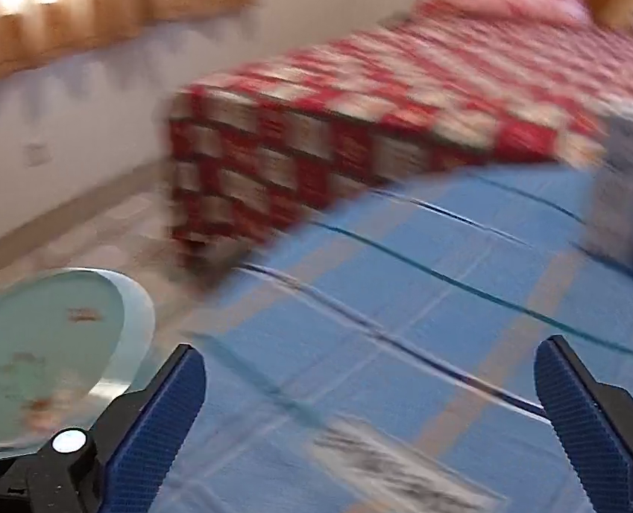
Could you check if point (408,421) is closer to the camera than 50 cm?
Yes.
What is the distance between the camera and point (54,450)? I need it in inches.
2.7 in.
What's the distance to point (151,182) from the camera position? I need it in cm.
199.3 cm.
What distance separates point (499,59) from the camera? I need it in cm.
107.5 cm.
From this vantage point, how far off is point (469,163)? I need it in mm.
644 mm.
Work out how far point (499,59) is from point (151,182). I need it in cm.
155.5 cm.
